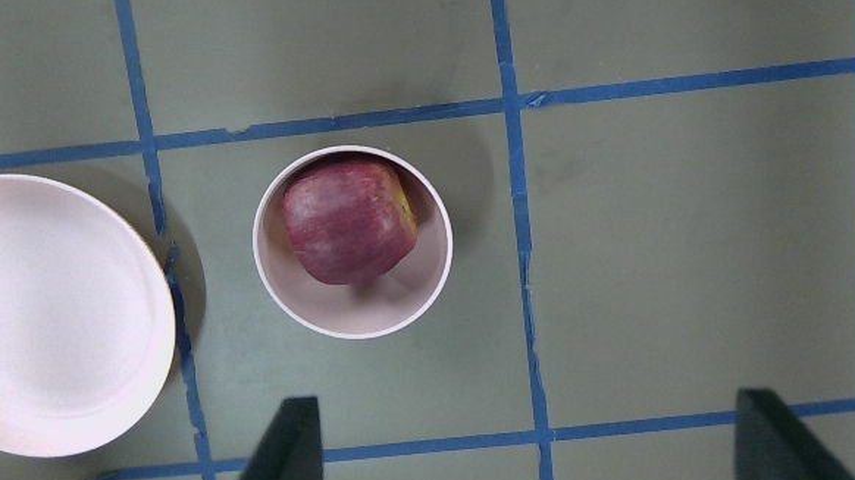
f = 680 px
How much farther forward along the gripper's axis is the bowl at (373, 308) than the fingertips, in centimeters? about 27.0cm
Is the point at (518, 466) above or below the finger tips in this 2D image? below
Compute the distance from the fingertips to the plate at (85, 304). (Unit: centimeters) about 41.1cm
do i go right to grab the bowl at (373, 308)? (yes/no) no
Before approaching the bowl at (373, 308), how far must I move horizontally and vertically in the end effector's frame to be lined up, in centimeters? 7.8cm to the left and 6.4cm down
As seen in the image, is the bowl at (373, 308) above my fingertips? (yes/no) yes
